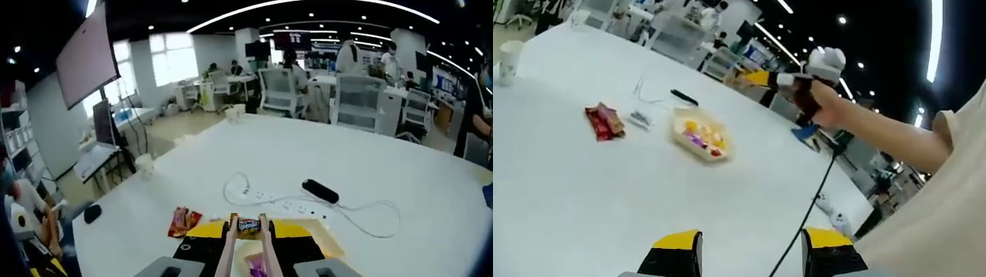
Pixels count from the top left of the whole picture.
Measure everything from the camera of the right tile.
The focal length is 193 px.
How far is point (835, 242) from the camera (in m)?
0.08
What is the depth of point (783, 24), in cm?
473.8
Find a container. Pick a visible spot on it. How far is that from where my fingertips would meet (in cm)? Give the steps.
Where the fingertips would meet: pixel (744, 214), depth ≈ 12.4 cm
Container: pixel (698, 135), depth ≈ 51.8 cm
Forward = object depth − fingertip depth = 51.8 − 12.4 = 39.4 cm
Right of the fingertips ≈ -13.4 cm
Down from the fingertips ≈ -6.5 cm
Total distance = √(forward² + right² + down²) = √(39.4² + (-13.4)² + (-6.5)²) = 42.1 cm
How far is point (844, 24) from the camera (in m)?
3.25
